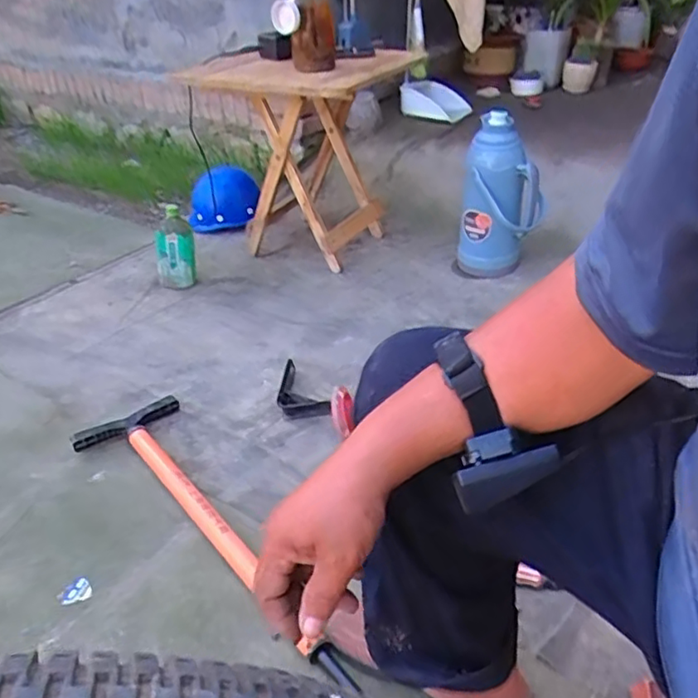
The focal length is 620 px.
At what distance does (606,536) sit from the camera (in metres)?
0.42

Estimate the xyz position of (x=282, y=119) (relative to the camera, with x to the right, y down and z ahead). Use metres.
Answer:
(-0.149, -0.510, 1.375)

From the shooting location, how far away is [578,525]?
1.368ft

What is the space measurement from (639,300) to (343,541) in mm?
236

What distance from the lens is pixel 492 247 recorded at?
1.54 m

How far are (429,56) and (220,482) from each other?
5.805 ft

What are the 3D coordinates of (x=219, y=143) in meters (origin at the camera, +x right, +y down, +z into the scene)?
(-0.505, -0.798, 2.401)

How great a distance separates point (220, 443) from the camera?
1107 millimetres

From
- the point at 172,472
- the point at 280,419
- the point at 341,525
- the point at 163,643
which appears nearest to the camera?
the point at 341,525

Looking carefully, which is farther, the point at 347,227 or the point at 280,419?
the point at 347,227

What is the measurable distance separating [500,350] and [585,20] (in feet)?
8.59

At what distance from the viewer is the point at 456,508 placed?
1.631 ft

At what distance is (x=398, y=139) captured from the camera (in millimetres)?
2249

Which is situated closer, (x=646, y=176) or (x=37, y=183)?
(x=646, y=176)

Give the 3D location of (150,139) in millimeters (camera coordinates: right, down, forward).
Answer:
(-731, -770, 2272)

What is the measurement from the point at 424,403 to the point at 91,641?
63.5cm

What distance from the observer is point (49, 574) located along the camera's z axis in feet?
2.95

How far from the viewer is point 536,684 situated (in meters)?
0.75

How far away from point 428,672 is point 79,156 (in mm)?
2161

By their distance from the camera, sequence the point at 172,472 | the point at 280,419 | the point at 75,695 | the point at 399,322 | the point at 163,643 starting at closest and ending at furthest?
the point at 75,695 < the point at 163,643 < the point at 172,472 < the point at 280,419 < the point at 399,322

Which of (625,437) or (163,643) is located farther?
(163,643)

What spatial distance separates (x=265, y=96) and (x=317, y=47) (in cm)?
16.2

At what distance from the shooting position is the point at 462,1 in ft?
7.18
